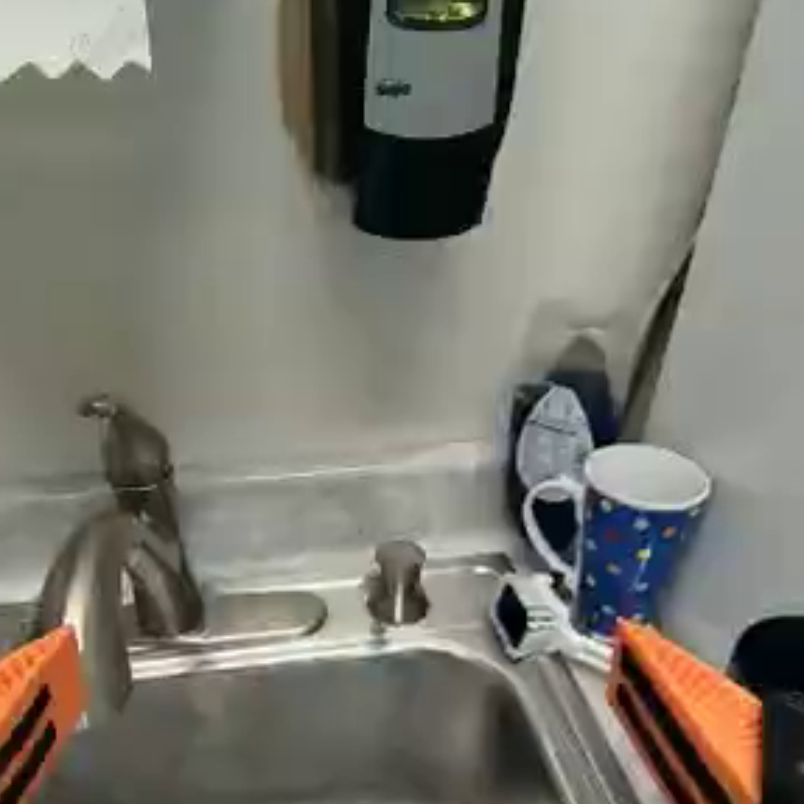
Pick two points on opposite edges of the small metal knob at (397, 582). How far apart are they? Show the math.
Actual span ~ 7.2 cm
Opposite edges: (397, 542), (397, 623)
Span in pixels = 623 - 542 = 81 px
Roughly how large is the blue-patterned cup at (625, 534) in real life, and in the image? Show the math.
Actual span ~ 13.4 cm
Opposite edges: (559, 571), (709, 489)
Span in pixels = sqrt((709 - 559)**2 + (571 - 489)**2) = 171 px
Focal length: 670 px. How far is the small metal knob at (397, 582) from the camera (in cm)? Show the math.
Distance from the camera = focal length * actual span / span in pixels = 670 * 7.2 / 81 = 59.6 cm
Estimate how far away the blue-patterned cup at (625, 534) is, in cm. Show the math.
Distance from the camera = focal length * actual span / span in pixels = 670 * 13.4 / 171 = 52.5 cm
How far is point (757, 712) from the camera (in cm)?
13.5
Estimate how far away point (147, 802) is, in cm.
58.8
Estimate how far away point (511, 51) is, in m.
0.38
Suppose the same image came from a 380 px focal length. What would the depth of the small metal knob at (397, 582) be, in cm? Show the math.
Distance from the camera = focal length * actual span / span in pixels = 380 * 7.2 / 81 = 33.8 cm
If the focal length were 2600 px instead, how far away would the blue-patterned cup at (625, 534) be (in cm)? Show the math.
Distance from the camera = focal length * actual span / span in pixels = 2600 * 13.4 / 171 = 203.7 cm
